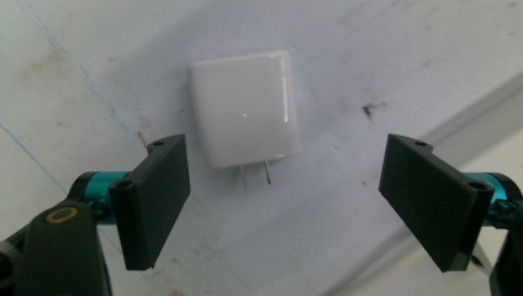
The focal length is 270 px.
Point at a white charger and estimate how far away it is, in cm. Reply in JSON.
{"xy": [241, 84], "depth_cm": 12.0}
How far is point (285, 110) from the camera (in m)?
0.12
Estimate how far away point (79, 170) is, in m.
0.15
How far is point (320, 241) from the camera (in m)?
0.16
